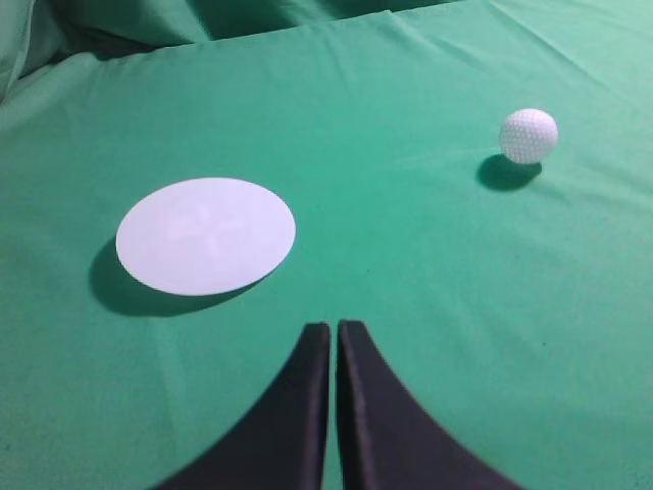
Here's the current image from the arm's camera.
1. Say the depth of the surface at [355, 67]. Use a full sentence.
The surface at [355, 67] sits 55.9 cm from the camera.
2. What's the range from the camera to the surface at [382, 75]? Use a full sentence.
From the viewpoint of this photo, the surface at [382, 75] is 53.8 cm away.
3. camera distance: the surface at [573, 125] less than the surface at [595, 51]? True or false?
True.
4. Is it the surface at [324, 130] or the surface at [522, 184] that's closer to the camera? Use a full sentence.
In the depth comparison of the surface at [324, 130] and the surface at [522, 184], the closer one is the surface at [522, 184].
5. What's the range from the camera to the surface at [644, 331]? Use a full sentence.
The surface at [644, 331] sits 26.2 cm from the camera.
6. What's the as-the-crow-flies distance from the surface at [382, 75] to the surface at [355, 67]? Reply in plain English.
Straight-line distance, the surface at [382, 75] to the surface at [355, 67]: 3.7 cm.
